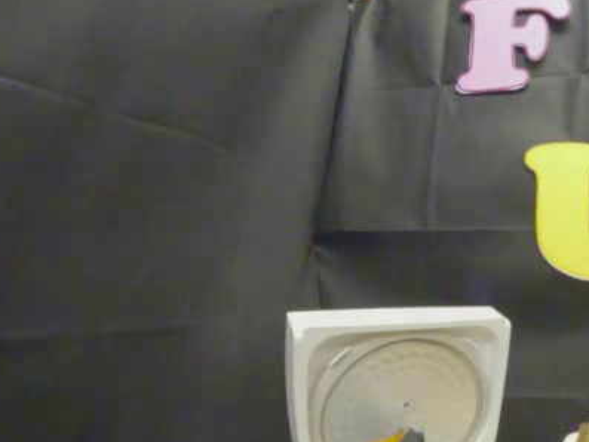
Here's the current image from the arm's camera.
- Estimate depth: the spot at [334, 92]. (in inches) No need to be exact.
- Roughly 54 inches
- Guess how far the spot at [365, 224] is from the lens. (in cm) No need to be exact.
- Roughly 120 centimeters
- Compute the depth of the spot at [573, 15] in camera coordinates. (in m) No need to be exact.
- Roughly 0.97 meters
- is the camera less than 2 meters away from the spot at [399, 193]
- Yes
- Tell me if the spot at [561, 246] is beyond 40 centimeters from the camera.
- Yes
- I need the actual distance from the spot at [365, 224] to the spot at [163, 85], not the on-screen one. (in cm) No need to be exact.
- Roughly 63 centimeters
